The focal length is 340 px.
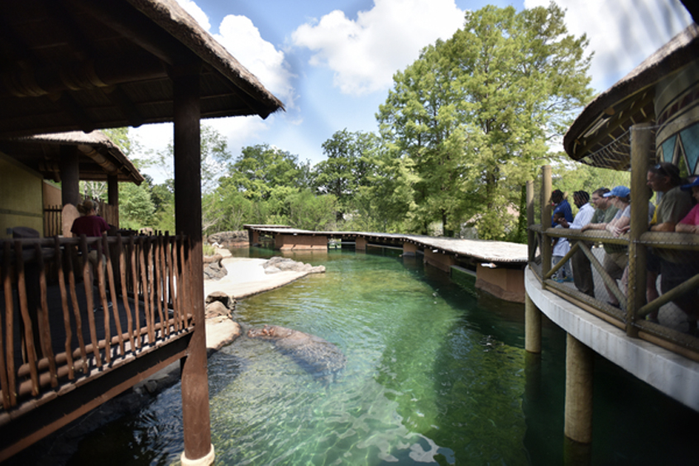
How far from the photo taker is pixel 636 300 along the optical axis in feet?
8.18

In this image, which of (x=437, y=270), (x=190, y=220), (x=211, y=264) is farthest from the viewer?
(x=437, y=270)

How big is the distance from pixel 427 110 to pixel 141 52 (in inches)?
898

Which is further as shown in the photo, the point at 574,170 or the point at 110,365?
the point at 574,170

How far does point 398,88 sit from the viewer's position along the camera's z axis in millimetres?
25094

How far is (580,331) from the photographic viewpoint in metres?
3.26

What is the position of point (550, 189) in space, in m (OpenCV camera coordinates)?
(2.75, -0.60, 4.70)

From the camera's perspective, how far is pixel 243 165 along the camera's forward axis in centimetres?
4656

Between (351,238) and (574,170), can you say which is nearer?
(574,170)

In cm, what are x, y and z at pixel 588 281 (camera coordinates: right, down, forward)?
(262, 54, 377)

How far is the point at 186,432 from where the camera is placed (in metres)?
3.54

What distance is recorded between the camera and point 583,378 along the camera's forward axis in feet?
11.9

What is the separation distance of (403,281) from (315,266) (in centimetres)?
558

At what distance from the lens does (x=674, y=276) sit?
2.44m

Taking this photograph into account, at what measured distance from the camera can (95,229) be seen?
4.43m

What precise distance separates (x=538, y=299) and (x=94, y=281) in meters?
7.22

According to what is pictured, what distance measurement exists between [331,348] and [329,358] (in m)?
0.46

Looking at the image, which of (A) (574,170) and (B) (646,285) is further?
(A) (574,170)

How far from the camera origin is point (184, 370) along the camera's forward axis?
3.51 meters

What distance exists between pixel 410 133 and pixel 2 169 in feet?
69.1

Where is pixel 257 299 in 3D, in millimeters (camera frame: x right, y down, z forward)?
(-3043, 2193, 11375)

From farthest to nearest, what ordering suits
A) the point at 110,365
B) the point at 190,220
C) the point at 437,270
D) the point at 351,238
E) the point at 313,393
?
the point at 351,238, the point at 437,270, the point at 313,393, the point at 190,220, the point at 110,365

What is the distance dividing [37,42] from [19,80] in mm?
476
